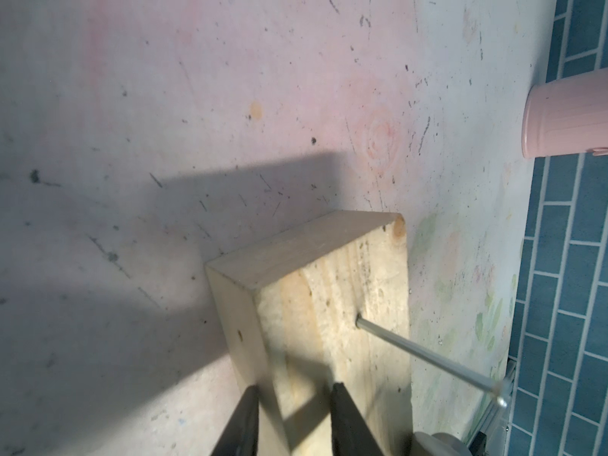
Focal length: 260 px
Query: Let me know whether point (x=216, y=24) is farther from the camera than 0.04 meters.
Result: yes
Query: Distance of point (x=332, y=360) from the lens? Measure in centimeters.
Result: That's 8.8 centimeters.
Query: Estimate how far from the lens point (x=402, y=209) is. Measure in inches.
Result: It's about 7.4 inches away.
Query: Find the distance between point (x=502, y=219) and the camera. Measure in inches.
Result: Close to 14.4 inches.
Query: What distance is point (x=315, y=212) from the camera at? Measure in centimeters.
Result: Maybe 13.1 centimeters.
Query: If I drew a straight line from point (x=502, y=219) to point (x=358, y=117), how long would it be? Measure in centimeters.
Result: Roughly 33.2 centimeters in a straight line.
